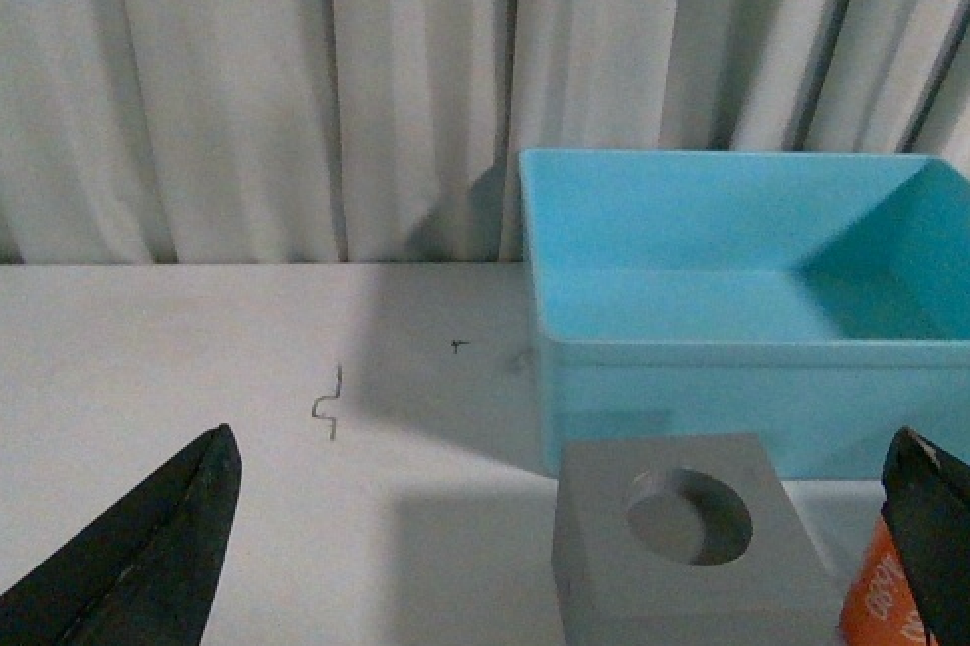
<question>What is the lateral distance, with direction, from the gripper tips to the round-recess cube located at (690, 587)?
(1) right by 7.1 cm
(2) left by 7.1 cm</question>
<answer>1</answer>
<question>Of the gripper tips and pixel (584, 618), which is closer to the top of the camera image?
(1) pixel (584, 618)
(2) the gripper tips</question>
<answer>2</answer>
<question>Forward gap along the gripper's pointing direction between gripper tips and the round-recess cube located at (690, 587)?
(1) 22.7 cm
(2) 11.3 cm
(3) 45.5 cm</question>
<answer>2</answer>
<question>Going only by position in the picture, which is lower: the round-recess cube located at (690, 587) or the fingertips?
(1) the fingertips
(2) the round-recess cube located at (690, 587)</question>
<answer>2</answer>
